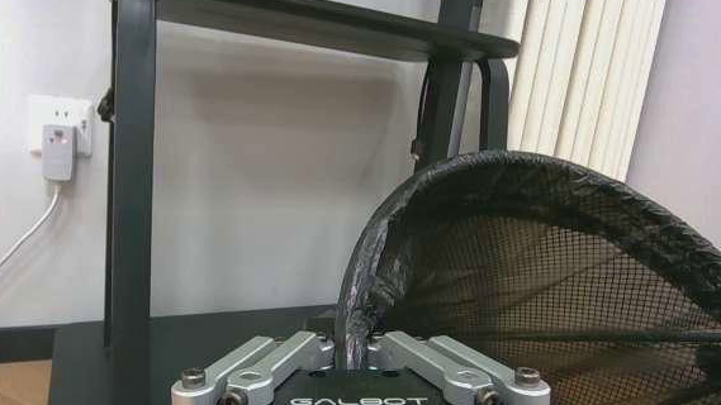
### How wide must the gripper open to fit around the plug?
A: 0.05m B: 0.07m
A

### Which one is deeper in the image, the plug or the bin?
A: the plug B: the bin
A

### How long is the plug?
A: 0.13m B: 0.08m
B

